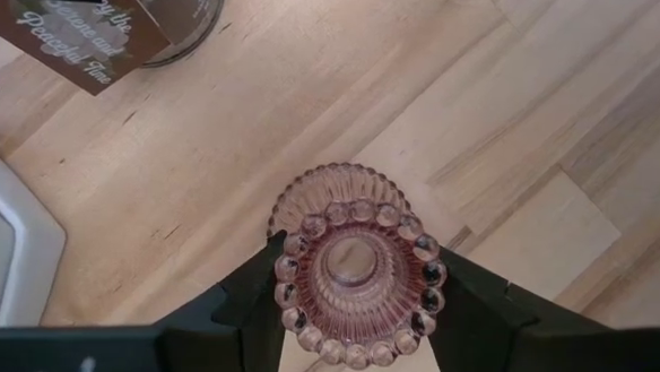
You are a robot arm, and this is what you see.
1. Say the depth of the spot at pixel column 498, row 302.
The depth is 2.6 inches.
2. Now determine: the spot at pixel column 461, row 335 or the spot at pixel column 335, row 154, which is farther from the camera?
The spot at pixel column 335, row 154 lies farther out.
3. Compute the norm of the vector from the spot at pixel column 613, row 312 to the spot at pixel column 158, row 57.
About 9.6 inches.
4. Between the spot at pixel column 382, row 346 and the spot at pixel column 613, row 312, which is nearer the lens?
It's the spot at pixel column 382, row 346.
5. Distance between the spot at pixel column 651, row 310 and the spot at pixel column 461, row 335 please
About 6.4 inches apart.
